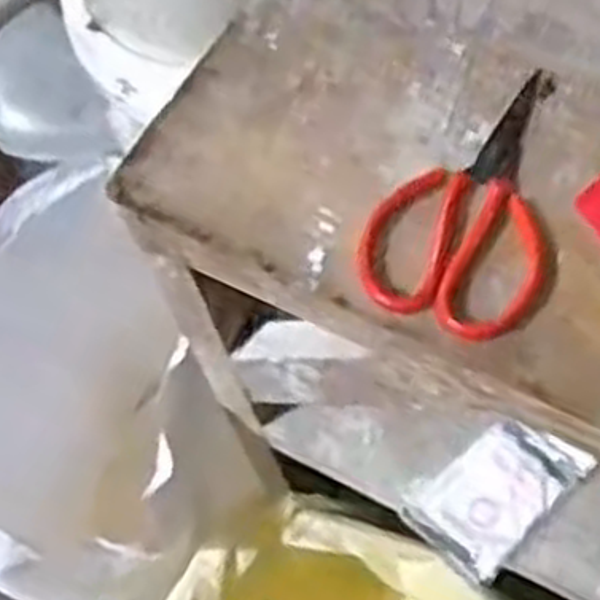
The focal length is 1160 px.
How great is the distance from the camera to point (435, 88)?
0.695 m

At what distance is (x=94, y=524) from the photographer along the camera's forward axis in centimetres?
109.3

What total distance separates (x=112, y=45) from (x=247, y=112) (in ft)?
1.062

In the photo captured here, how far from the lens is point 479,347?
61.5 centimetres

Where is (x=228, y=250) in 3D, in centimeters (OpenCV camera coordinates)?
(-4.0, -2.8, 66.8)

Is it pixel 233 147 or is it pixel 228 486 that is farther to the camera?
pixel 228 486

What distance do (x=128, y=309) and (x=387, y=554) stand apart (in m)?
0.318

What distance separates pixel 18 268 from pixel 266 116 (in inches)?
15.61

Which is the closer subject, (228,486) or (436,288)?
(436,288)

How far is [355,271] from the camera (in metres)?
0.641

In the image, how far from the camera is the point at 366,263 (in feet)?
2.099

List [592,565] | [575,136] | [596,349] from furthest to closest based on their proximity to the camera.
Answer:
1. [592,565]
2. [575,136]
3. [596,349]

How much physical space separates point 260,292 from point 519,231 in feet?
0.505

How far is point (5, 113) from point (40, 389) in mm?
687

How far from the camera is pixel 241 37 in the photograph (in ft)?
2.379

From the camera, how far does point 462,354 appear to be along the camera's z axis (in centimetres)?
61.8

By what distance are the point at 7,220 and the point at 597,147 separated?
54.9cm

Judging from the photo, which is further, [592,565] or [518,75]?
[592,565]

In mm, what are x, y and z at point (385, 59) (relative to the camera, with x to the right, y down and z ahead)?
(53, -148, 709)

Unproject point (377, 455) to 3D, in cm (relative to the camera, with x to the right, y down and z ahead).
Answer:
(6.4, 12.6, 94.5)

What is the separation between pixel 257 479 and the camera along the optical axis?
1070mm

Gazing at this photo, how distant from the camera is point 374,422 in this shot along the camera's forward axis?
953 millimetres

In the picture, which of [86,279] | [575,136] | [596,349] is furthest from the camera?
[86,279]
